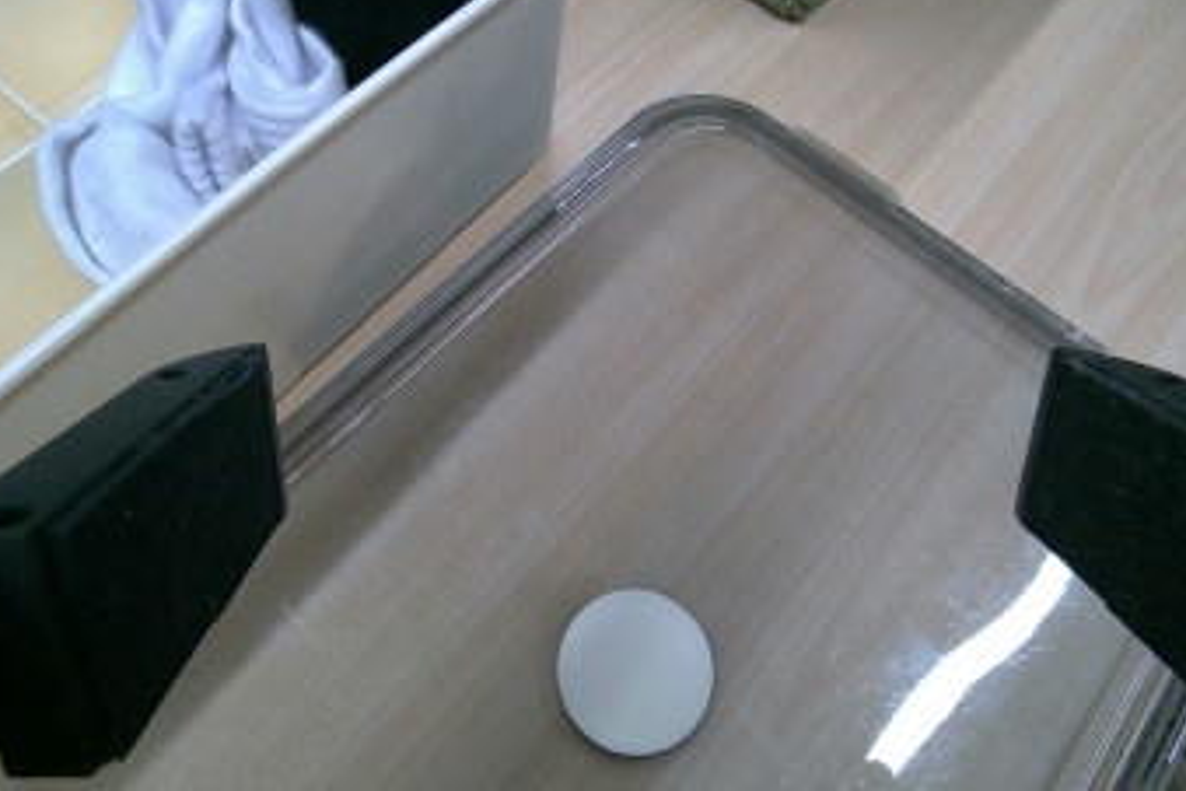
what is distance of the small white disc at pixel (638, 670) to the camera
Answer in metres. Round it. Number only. 0.17
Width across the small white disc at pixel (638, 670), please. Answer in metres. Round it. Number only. 0.04
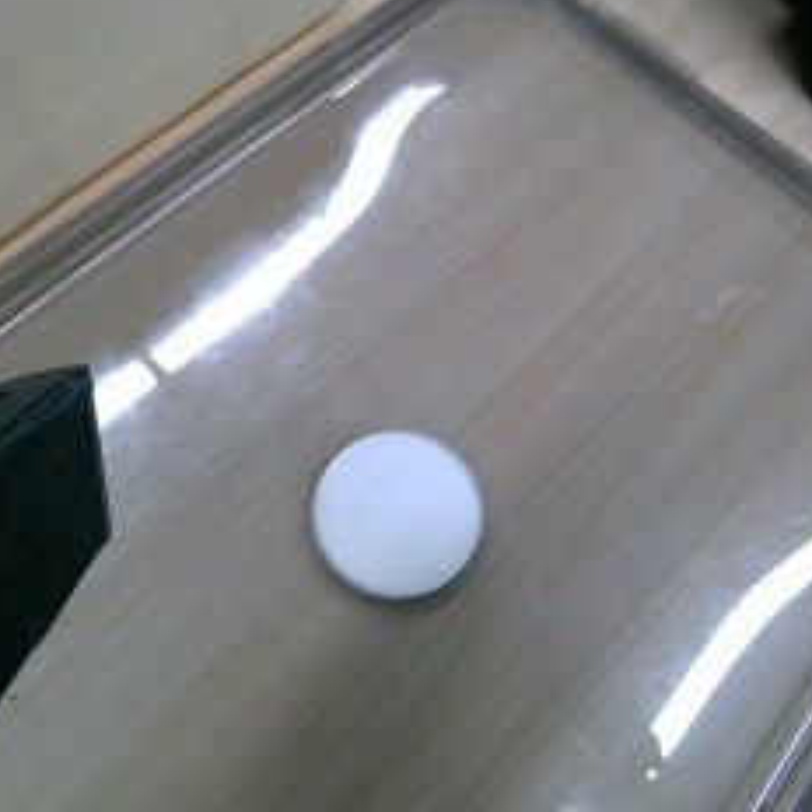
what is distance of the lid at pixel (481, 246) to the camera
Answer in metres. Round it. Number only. 0.19
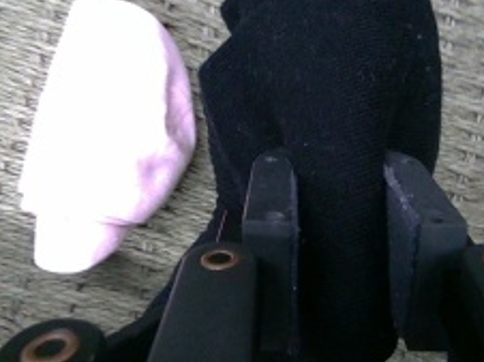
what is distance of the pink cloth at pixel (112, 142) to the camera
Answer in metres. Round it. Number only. 0.17
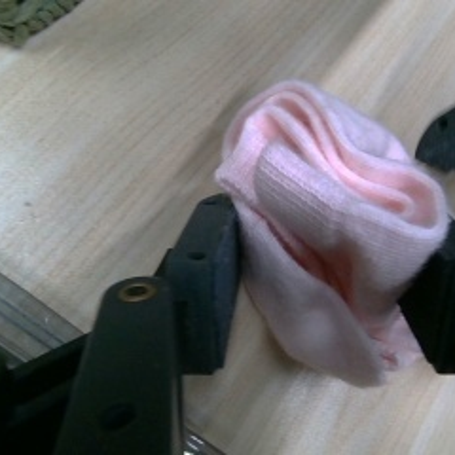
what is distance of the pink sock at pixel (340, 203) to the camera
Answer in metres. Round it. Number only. 0.08
